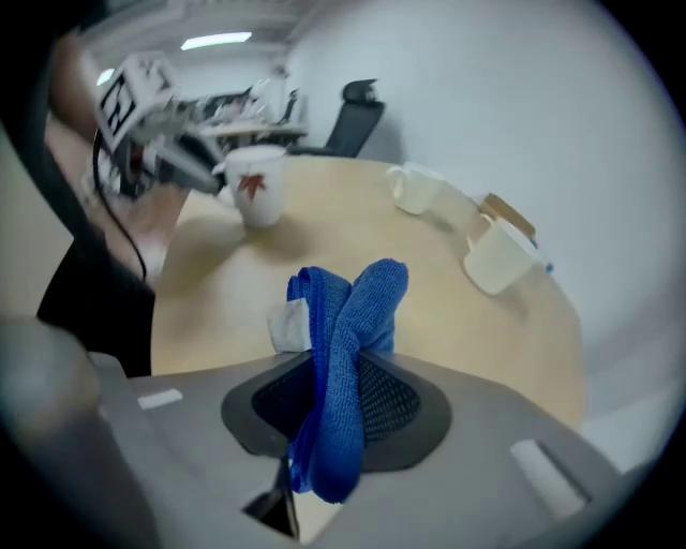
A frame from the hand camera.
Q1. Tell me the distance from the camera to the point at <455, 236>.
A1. About 309 mm.

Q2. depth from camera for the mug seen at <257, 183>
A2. About 163 mm.

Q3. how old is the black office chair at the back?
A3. can't tell from a photo

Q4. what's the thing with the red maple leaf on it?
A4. a white mug

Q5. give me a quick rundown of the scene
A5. A gripper is holding a folded blue cloth over a light wood table with a few white or cream mugs on it. On the left there's another device with a black-and-white marker cube, next to the mug with a leaf print. Behind the table are a white wall, a black office chair and a blurry office area.

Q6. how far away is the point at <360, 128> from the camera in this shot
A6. About 751 mm.

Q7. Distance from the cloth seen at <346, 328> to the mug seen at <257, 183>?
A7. About 183 mm.

